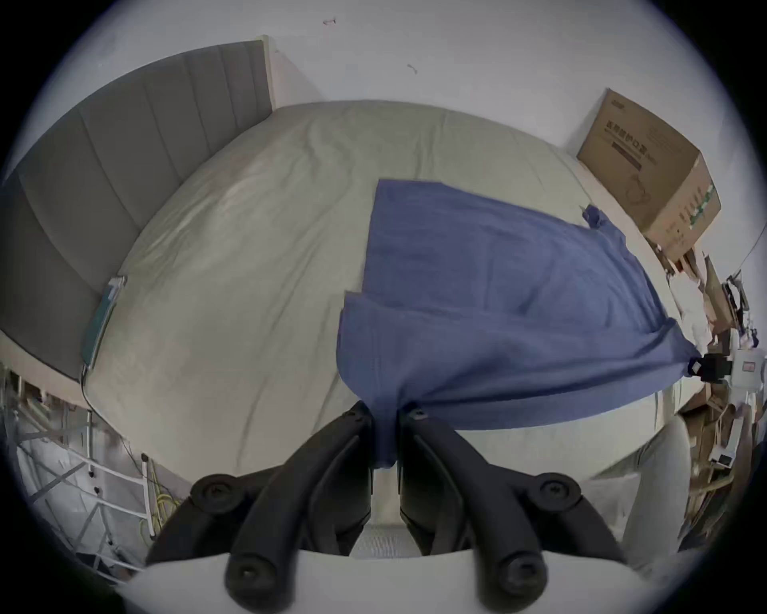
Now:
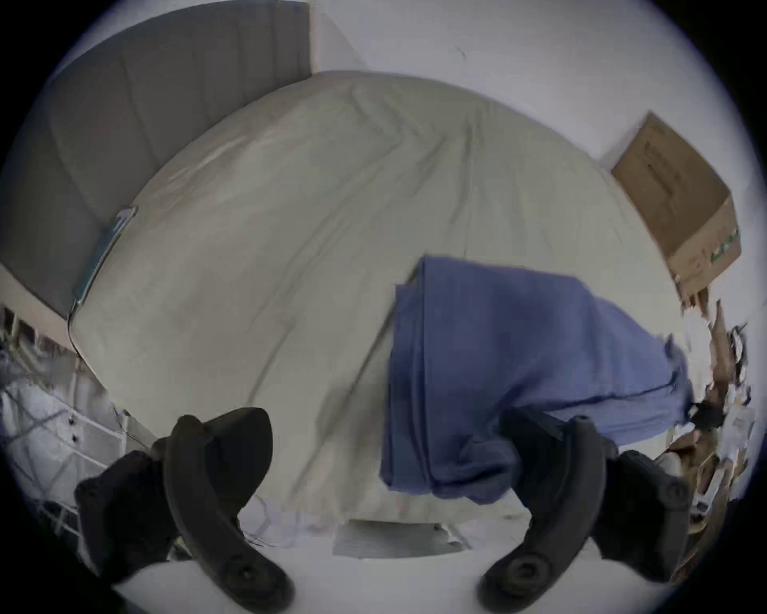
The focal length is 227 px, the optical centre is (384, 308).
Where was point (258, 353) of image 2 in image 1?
[247, 400]
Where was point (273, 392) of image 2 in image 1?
[262, 429]
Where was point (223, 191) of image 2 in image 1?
[201, 258]
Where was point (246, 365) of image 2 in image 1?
[239, 410]
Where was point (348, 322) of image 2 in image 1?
[312, 368]
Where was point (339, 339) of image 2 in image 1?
[307, 383]
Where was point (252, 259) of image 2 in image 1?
[232, 322]
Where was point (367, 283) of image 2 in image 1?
[324, 334]
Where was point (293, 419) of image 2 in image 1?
[279, 448]
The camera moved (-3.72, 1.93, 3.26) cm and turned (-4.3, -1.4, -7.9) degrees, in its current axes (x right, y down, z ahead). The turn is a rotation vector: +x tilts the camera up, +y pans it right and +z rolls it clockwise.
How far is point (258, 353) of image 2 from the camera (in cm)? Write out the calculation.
In image 1: (247, 400)
Lens distortion: too large to triangulate
Depth: about 13.9 cm
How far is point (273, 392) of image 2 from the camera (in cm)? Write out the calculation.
In image 1: (262, 429)
Lens distortion: too large to triangulate
Depth: about 13.1 cm
